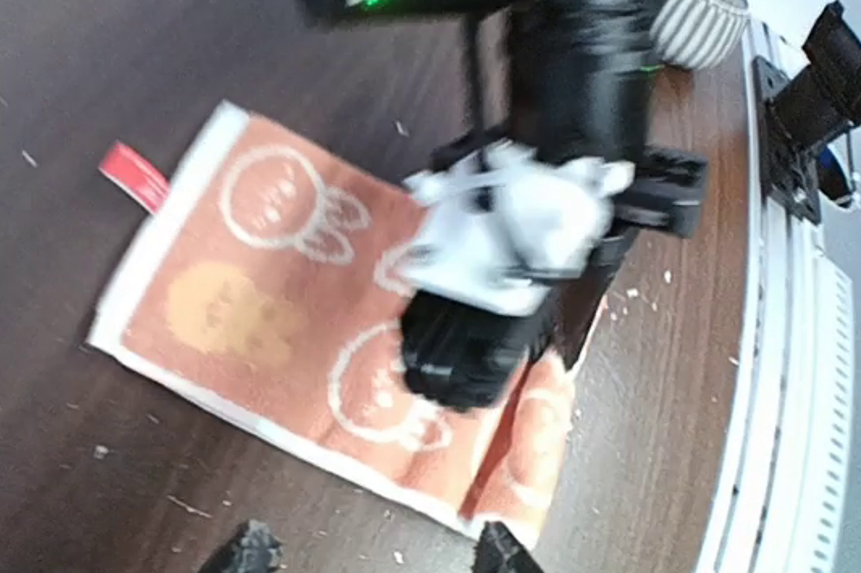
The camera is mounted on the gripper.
<question>Measured only along the gripper's pointing direction, how far away from the fingertips is the orange towel at (252, 297), in cm? Roughly is fine.</question>
<answer>14</answer>
<question>Can you see if the orange towel at (252, 297) is left of the fingertips?</question>
<answer>yes</answer>
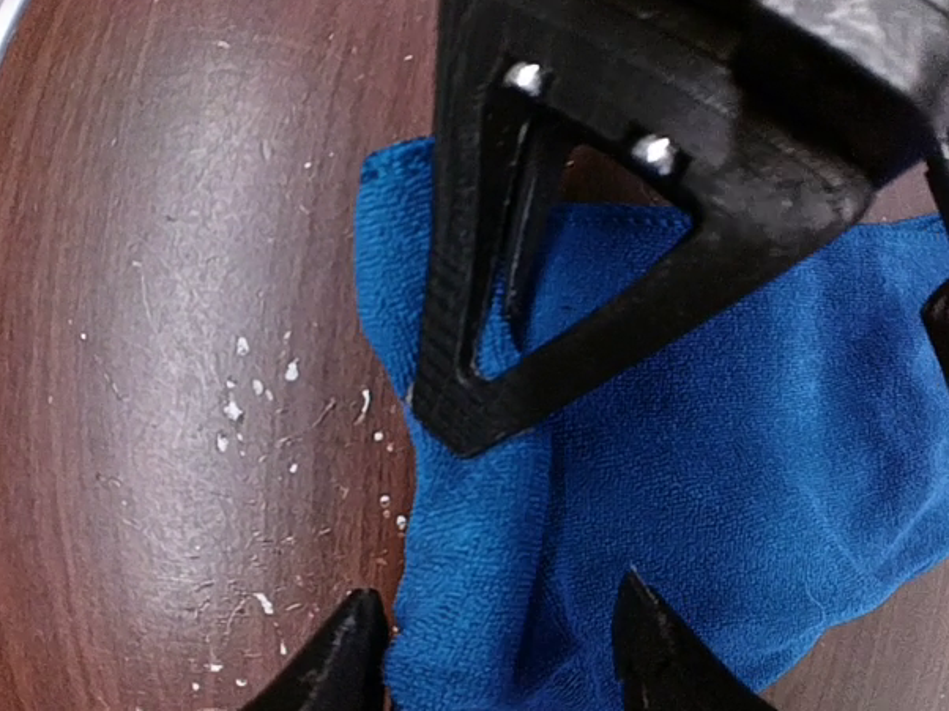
<question>Measured only along the gripper's pointing direction, how far away from the fingertips is the blue towel at (738, 443), in cm? Roughly is fine.</question>
<answer>4</answer>
<question>Can you see if the blue towel at (738, 443) is left of the fingertips?</question>
<answer>no</answer>
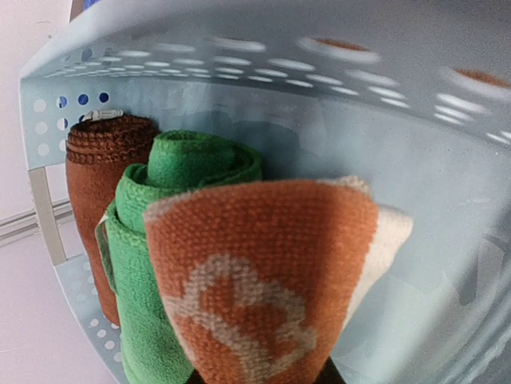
<question>Measured only along the gripper's pointing direction, how far away from the fingertips is the red towel at (100, 153), in cm? Roughly is fine.</question>
<answer>5</answer>
<question>Can you see if the red towel at (100, 153) is left of the fingertips?</question>
<answer>yes</answer>
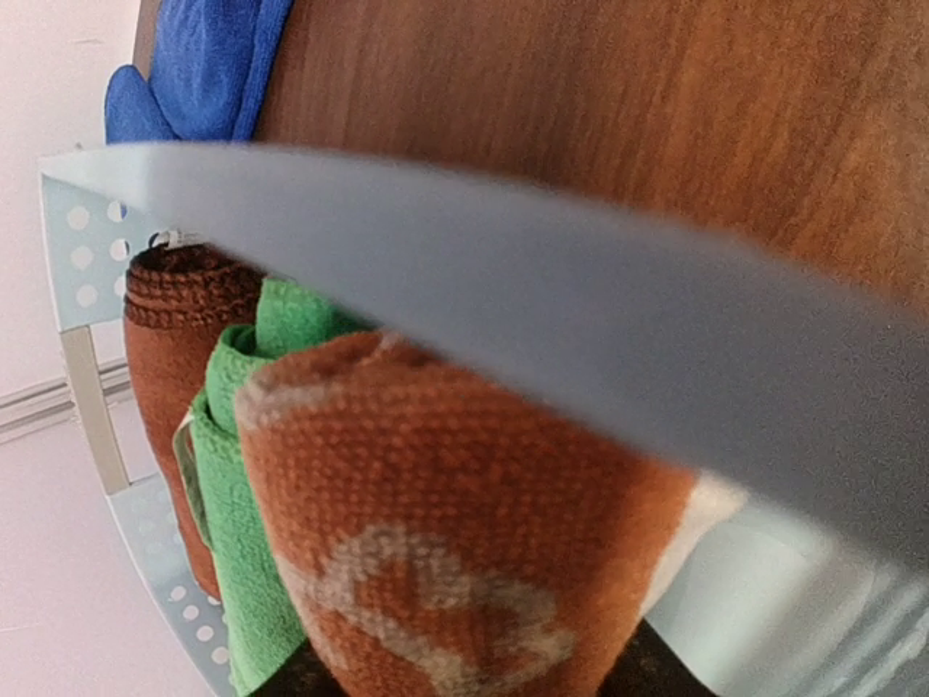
<question>Measured only along the gripper's pointing direction, how far away from the fingertips is the rolled dark red towel at (172, 312), in cm? Roughly is fine.</question>
<answer>5</answer>
<question>Can you see if the rolled dark red towel at (172, 312) is left of the fingertips?</question>
<answer>yes</answer>
